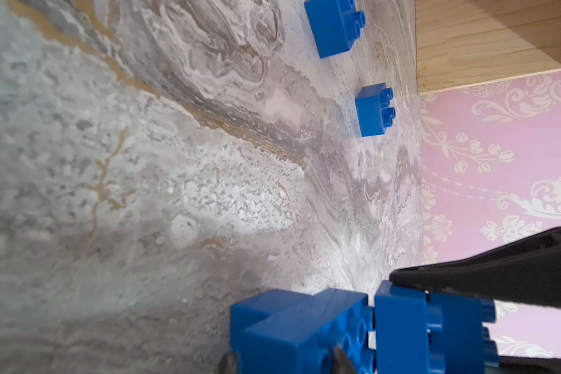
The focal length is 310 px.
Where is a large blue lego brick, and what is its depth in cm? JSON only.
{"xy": [337, 22], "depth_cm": 17.4}
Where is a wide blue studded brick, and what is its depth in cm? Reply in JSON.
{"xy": [286, 359], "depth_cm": 8.3}
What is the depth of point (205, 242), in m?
0.105
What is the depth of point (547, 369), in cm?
13.3
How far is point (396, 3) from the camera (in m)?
0.409
